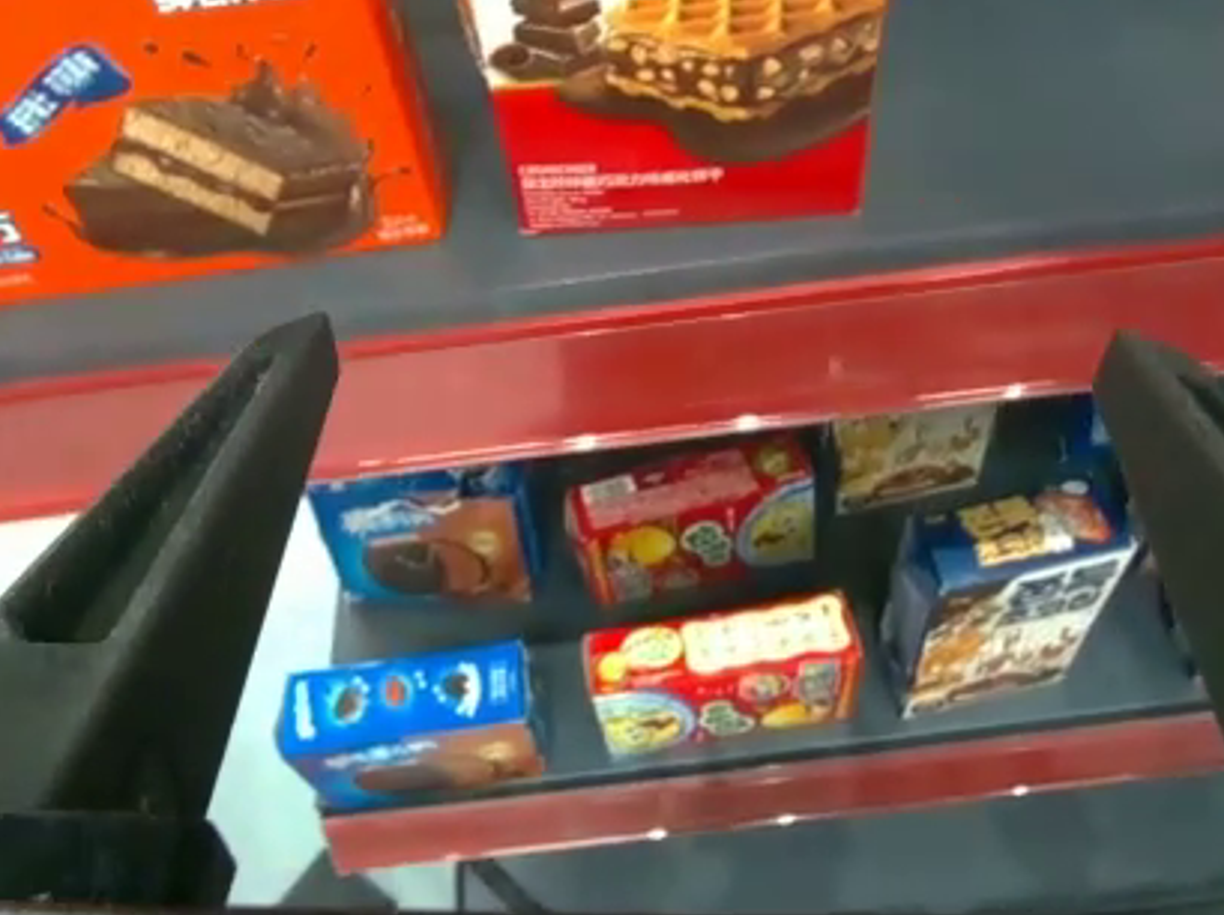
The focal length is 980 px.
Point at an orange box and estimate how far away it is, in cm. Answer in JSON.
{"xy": [728, 674], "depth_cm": 52.7}
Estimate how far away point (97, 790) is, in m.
0.073
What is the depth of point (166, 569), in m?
0.085
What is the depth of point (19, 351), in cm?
26.7
